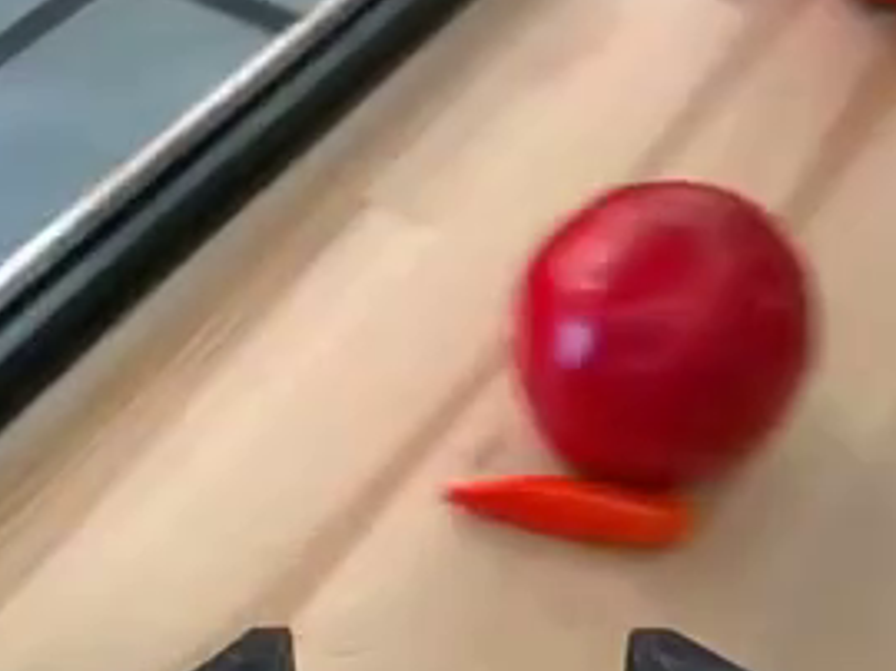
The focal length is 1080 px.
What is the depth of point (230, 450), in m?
0.271
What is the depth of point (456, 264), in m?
0.302
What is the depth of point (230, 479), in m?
0.266
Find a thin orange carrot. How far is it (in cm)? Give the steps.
Location: (562, 506)
Opposite edges: (454, 487), (689, 529)
Size in pixels = √((689 − 454)² + (529 − 487)²) = 239 px
Actual size ≈ 5.4 cm
Depth = focal length × actual size / size in pixels = 1080 × 5.4 / 239 = 24.4 cm
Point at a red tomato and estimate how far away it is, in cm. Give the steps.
Location: (668, 287)
Opposite edges: (663, 184), (663, 486)
Size in pixels = 486 − 184 = 302 px
Actual size ≈ 6.5 cm
Depth = focal length × actual size / size in pixels = 1080 × 6.5 / 302 = 23.2 cm
